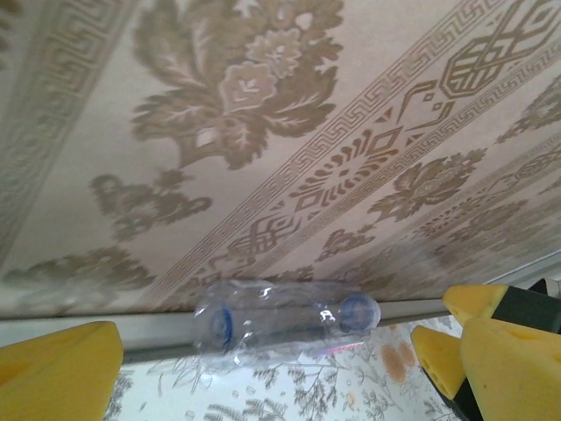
How far away is the grey metal rail at (156,331) from the hand's fingertips?
Answer: About 14.8 cm from the grey metal rail at (156,331).
